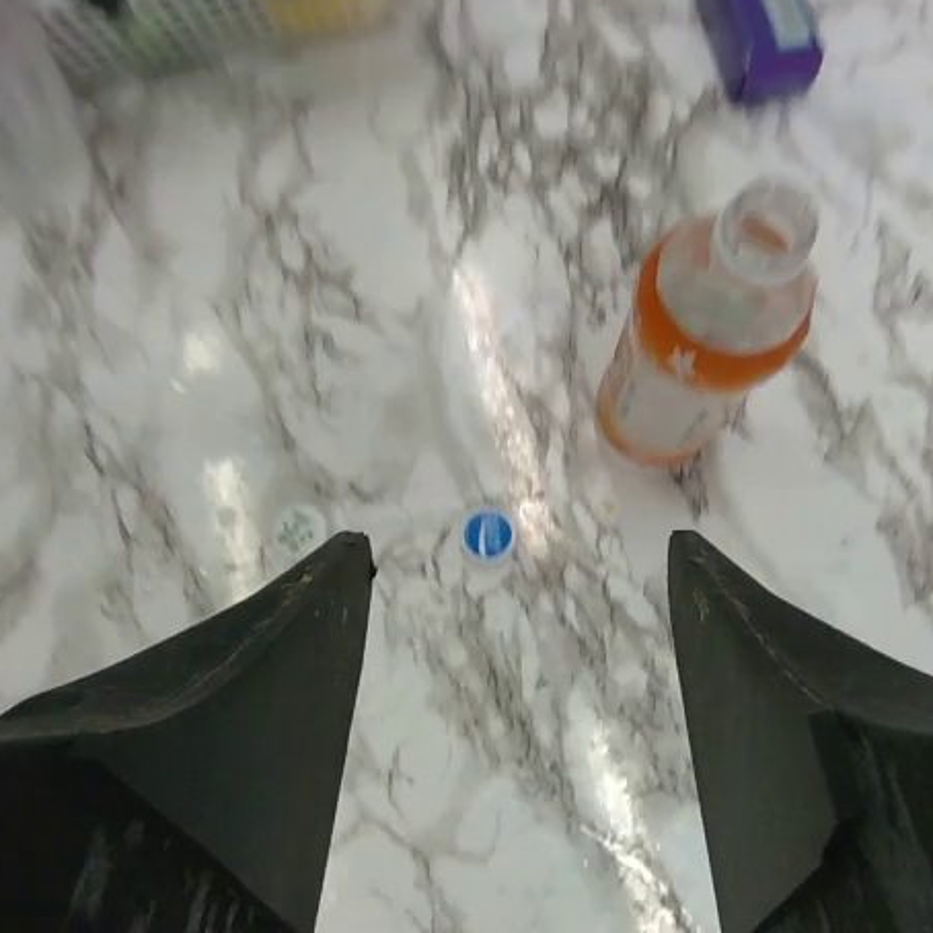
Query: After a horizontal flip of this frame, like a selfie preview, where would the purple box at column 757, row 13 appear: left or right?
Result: left
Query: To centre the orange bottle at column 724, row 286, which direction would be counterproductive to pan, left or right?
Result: left
